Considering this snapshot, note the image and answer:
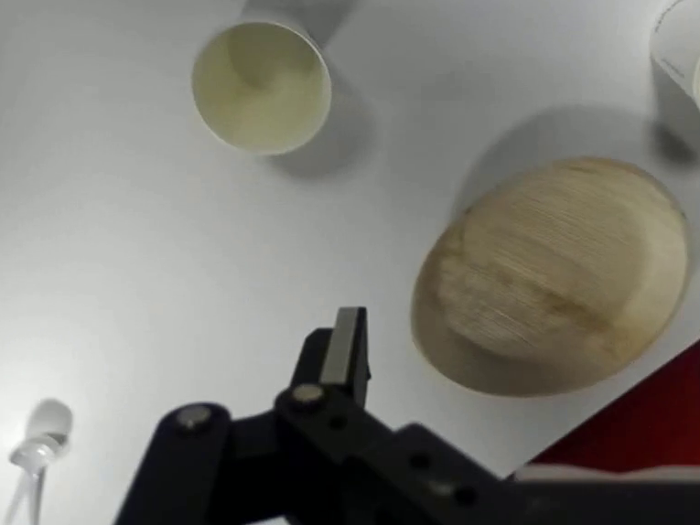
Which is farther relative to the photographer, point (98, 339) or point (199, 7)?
point (98, 339)

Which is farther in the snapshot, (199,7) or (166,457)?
(199,7)

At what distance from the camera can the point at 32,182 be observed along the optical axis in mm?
477

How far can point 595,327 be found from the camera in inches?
22.85

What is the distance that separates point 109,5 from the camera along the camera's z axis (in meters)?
0.41

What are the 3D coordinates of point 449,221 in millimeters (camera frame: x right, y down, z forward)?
(83, -34, 511)

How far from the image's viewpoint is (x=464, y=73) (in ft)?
1.46

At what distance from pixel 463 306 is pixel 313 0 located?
0.28m

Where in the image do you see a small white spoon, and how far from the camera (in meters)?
[37, 460], 0.622 meters

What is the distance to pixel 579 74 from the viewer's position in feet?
1.47

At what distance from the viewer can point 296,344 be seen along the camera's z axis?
575mm

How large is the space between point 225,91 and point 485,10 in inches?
7.23

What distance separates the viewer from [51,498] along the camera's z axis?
0.67 meters

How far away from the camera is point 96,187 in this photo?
48.2 centimetres

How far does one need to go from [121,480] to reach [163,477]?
2.061 feet

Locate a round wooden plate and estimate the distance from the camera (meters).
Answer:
[554, 277], 0.545 meters

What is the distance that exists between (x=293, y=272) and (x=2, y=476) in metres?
0.37

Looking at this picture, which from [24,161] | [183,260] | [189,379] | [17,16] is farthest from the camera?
[189,379]

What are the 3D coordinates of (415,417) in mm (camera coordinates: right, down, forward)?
(68, 158, 638)
